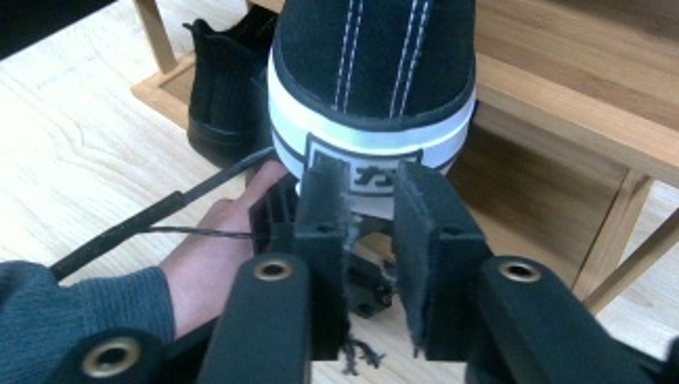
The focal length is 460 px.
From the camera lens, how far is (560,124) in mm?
188

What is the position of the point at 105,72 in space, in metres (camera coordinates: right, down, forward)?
(-0.263, -0.135, 0.498)

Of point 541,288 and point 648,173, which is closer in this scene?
point 541,288

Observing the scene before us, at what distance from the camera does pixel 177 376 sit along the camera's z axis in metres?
0.064

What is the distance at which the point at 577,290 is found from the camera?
33.6 centimetres

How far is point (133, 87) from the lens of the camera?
48.2cm

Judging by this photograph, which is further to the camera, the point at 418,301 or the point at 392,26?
the point at 392,26

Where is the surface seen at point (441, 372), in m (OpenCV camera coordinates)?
(0.068, 0.120, 0.309)

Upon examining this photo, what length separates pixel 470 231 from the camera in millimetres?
80

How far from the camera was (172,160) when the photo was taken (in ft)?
1.378

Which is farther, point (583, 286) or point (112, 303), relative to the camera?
point (583, 286)

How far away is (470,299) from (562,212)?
34.1 centimetres

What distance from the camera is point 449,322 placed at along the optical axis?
0.272 feet

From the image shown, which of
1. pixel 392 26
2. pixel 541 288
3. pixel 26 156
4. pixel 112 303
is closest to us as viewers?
pixel 541 288

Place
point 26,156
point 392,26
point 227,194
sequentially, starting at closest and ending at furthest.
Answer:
point 392,26, point 227,194, point 26,156

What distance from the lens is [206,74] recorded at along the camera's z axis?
344 millimetres

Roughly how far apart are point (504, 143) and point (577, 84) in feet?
0.751

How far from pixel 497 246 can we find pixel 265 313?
0.328m

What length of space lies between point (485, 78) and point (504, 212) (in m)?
0.207

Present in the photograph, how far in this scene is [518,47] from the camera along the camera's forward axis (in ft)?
0.724

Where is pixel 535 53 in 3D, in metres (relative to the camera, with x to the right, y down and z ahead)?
(0.093, -0.066, 0.218)

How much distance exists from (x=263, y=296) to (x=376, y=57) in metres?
0.099

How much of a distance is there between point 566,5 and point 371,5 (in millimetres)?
160
